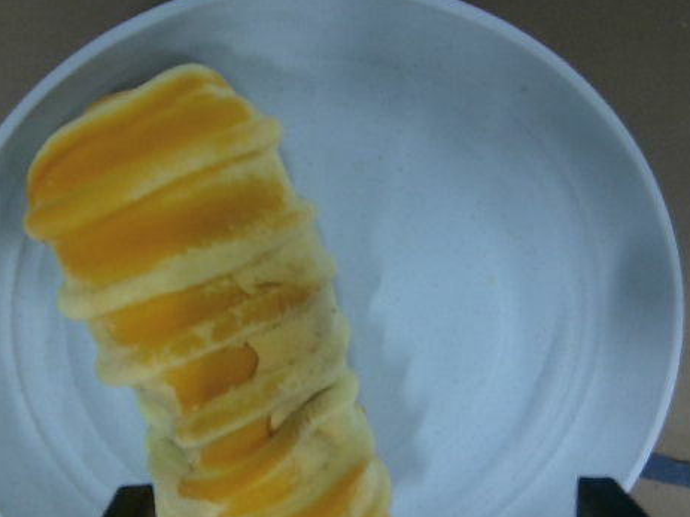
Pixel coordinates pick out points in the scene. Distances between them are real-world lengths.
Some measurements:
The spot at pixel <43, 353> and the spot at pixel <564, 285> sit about 0.155 meters from each other.
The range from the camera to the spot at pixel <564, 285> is 0.209 meters.
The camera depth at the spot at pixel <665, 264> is 0.193 meters.
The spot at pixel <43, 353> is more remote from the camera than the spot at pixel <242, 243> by 0.037 meters.
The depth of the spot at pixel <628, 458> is 0.208 meters.
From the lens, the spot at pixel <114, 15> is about 0.177 meters away.
